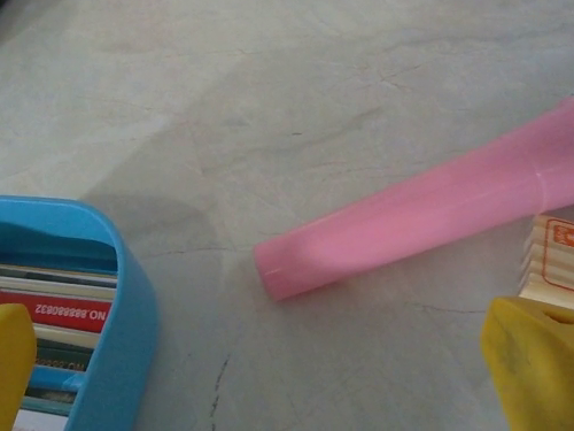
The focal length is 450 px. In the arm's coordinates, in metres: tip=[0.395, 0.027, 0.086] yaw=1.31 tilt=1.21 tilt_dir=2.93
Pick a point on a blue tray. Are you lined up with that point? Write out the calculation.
Blue tray: pixel (16, 230)
Where the gripper would land if lowered straight down: (282, 418)
Gap right in the image ≈ -0.102 m
Gap up in the image ≈ 0.064 m
Image right, in the arm's axes = (cos(yaw), sin(yaw)) = (cos(1.31), sin(1.31)) = (0.258, 0.966)
Image up, in the arm's axes = (-sin(yaw), cos(yaw)) = (-0.966, 0.258)
Move = gap right · image right + gap up · image up = -0.102 · (0.258, 0.966) + 0.064 · (-0.966, 0.258) = (-0.088, -0.082) m
Goal = tip + move = (0.395, 0.027) + (-0.088, -0.082) = (0.307, -0.055) m
Length of the move = √((-0.088)² + (-0.082)²) = 0.120 m
Lined up (within 0.02 m)? 0.120 ≥ 0.02, so no
